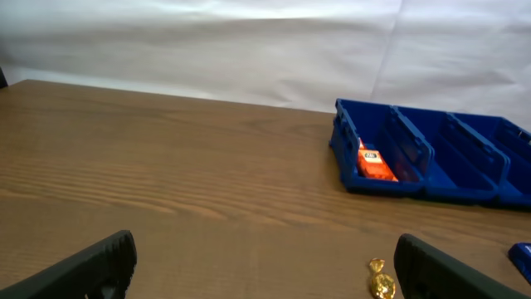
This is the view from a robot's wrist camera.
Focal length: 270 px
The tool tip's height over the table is 163 mm.
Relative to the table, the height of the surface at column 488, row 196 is 28 mm.
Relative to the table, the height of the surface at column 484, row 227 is 0 mm.
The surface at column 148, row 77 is 35 mm above the table.
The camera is 245 mm above the table.
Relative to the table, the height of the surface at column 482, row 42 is 182 mm.
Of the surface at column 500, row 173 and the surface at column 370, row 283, the surface at column 500, row 173 is higher.
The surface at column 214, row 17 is 173 mm above the table.
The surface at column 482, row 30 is 203 mm above the table.
